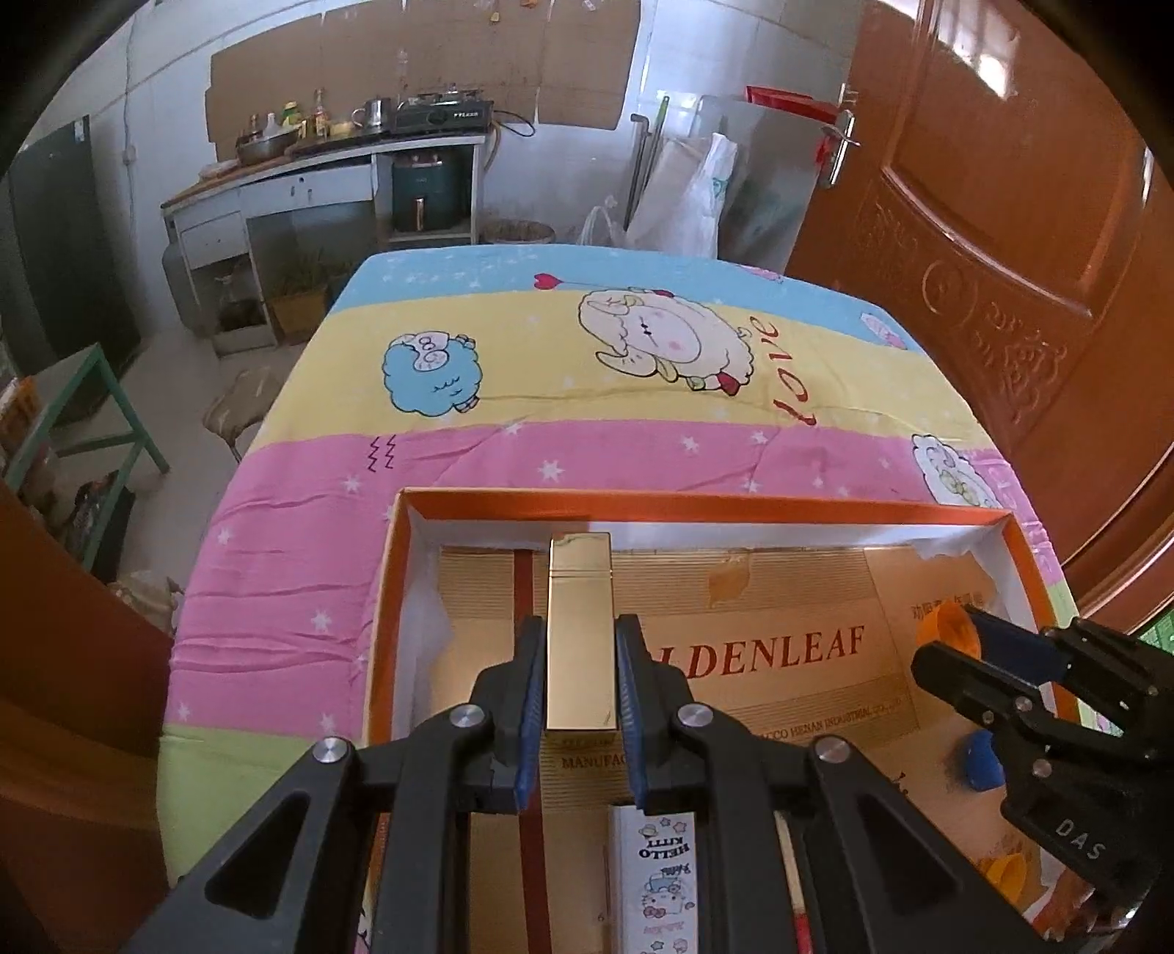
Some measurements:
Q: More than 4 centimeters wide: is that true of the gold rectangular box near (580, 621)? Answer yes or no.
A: no
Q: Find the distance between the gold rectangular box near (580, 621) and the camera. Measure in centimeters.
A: Maybe 12.0 centimeters.
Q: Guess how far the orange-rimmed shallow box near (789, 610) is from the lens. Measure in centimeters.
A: Depth: 15.3 centimeters.
